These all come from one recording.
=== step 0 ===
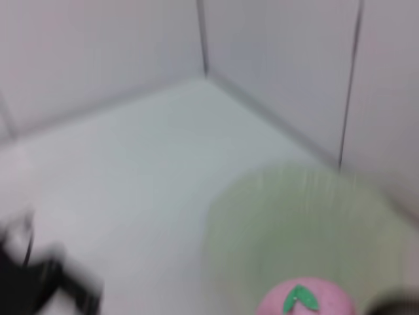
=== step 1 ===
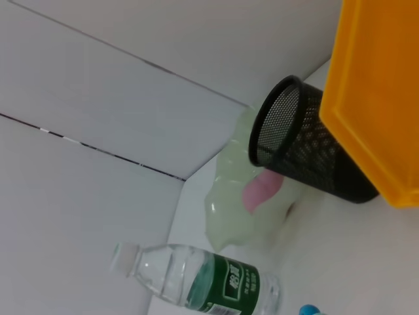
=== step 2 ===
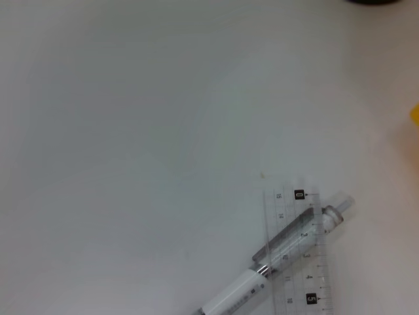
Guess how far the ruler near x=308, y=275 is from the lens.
0.198 meters
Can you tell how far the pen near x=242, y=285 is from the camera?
0.192 meters
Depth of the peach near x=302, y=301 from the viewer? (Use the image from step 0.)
0.358 meters
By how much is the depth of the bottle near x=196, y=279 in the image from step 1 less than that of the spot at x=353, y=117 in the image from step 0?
0.143 meters
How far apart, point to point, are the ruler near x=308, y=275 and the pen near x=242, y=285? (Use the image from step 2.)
0.034 meters
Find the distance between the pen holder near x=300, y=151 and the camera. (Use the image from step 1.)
0.314 meters
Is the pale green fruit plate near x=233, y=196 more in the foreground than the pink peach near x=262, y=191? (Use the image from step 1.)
no
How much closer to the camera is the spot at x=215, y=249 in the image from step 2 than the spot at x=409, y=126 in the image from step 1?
0.035 meters
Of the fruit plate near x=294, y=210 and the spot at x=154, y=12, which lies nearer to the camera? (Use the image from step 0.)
the fruit plate near x=294, y=210
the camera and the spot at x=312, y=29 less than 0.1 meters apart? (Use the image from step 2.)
no
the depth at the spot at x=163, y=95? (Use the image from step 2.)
0.233 meters
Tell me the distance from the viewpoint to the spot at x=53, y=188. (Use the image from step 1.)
0.881 meters
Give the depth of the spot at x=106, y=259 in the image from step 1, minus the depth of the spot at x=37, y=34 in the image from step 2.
0.633 meters
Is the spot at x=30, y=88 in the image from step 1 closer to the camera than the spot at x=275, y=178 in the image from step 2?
no
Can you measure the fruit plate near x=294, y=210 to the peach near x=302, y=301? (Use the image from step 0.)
0.163 meters
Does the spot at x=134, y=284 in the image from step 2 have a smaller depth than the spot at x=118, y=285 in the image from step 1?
yes
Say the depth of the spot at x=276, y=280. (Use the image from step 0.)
0.436 meters
